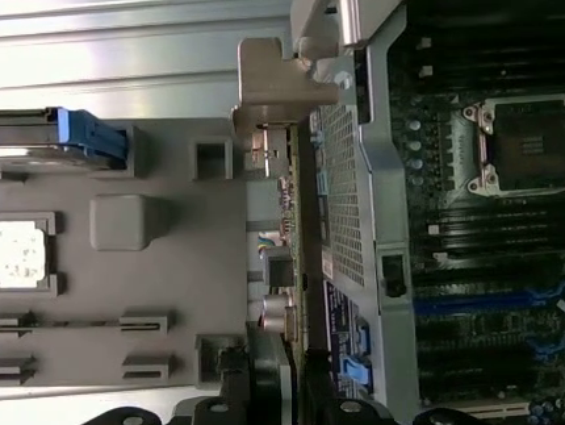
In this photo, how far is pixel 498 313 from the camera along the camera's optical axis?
16.04 inches

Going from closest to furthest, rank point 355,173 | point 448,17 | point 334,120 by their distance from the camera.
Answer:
point 355,173
point 334,120
point 448,17

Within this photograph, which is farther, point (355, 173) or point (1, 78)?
point (1, 78)

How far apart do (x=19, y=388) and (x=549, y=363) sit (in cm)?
41.8

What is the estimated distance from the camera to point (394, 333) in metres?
0.25

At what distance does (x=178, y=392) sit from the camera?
406 millimetres

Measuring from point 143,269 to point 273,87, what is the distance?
0.29m

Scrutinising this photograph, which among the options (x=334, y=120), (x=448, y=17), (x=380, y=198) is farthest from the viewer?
(x=448, y=17)

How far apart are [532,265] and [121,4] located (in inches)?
14.81

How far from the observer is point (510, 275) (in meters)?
0.41

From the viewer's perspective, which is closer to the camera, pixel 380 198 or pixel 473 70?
pixel 380 198

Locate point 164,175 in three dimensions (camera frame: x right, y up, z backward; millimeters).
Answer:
(-91, 28, -396)

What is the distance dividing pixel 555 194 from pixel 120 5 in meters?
0.36

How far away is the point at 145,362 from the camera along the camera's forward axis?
0.38 meters

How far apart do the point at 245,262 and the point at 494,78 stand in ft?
0.77

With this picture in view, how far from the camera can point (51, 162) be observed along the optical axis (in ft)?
0.95

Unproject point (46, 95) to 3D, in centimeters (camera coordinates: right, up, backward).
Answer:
(-18.5, 9.2, -39.3)

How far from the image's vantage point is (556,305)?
412 mm

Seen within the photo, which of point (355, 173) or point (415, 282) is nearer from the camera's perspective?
point (355, 173)

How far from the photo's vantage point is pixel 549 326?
0.41 metres

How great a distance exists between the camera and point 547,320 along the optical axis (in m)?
0.41

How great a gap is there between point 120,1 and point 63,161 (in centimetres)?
17.5

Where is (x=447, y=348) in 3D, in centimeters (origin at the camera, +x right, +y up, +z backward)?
(12.6, -10.4, -40.5)
